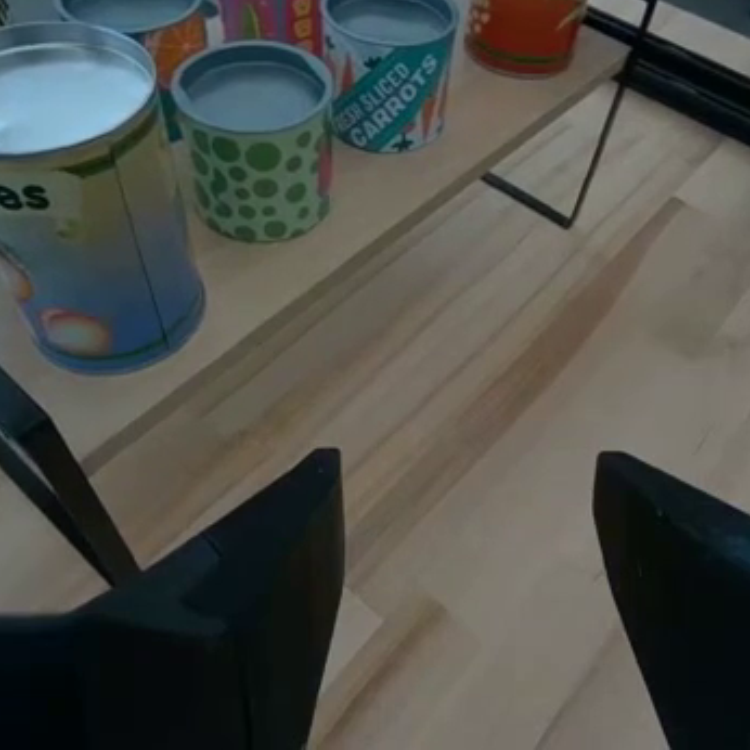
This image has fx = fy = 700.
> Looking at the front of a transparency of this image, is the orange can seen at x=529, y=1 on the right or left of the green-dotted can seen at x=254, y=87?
right
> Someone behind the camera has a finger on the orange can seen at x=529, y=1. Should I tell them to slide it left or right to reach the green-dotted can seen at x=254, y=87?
left
